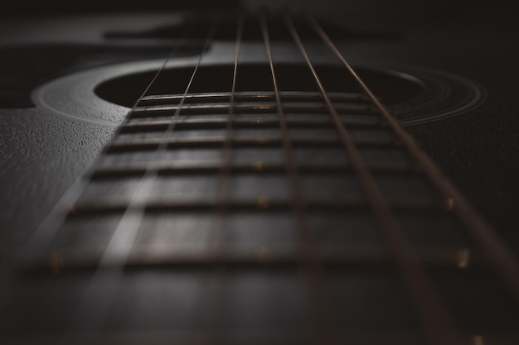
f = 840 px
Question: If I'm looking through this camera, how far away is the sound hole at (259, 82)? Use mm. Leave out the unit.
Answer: 295

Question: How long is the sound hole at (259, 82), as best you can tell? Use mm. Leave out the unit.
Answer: 111

